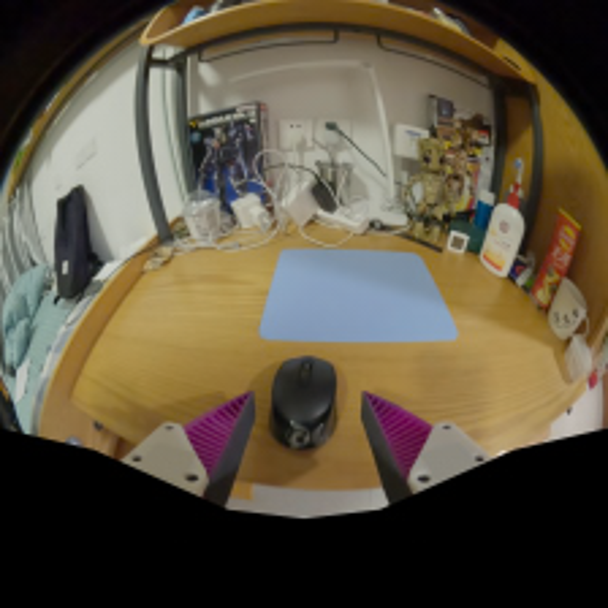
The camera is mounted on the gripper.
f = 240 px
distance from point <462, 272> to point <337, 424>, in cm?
About 36.3 cm.
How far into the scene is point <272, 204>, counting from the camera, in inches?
About 21.3 in.
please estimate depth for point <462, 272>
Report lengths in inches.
About 14.8 in.
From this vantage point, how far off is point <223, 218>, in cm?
About 54.1 cm.
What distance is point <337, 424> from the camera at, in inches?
About 8.1 in.
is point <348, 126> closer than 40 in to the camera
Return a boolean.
True
